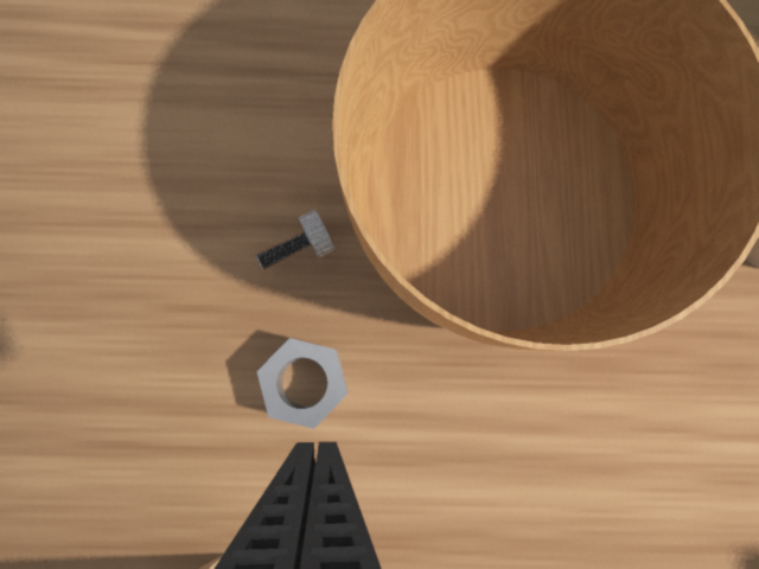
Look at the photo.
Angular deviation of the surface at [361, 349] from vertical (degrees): 90
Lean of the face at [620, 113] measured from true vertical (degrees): 13
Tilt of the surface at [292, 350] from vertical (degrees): 90
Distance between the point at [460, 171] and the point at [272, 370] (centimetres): 11
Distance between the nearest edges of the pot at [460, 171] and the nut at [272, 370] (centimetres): 3
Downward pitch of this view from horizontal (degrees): 83
